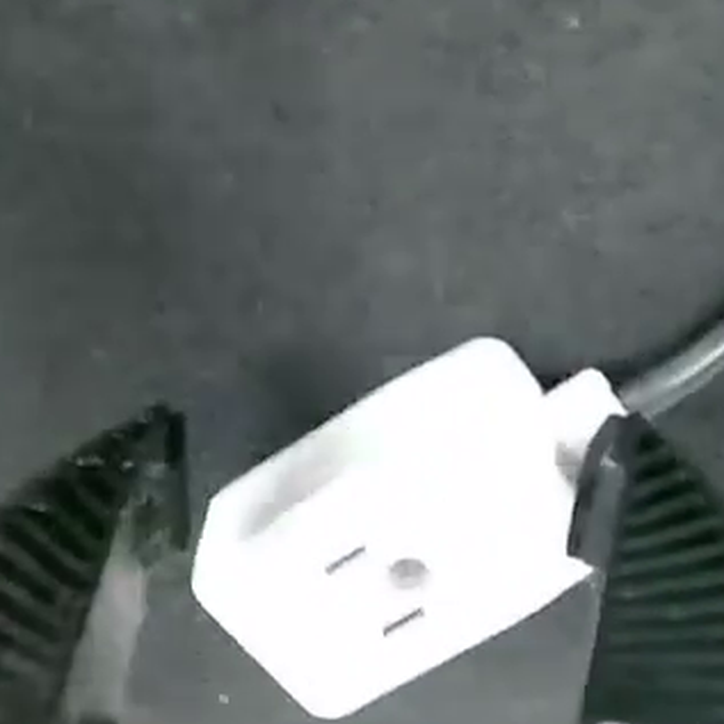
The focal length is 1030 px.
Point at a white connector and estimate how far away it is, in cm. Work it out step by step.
Location: (403, 535)
Opposite edges: (350, 410), (493, 633)
Apparent span = sqrt((493 - 350)^2 + (633 - 410)^2) = 265 px
True span: about 3.7 cm
Depth = focal length * true span / apparent span = 1030 * 3.7 / 265 = 14.4 cm
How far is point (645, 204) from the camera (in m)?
0.12
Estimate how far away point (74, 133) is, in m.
0.12
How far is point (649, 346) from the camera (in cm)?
12.9
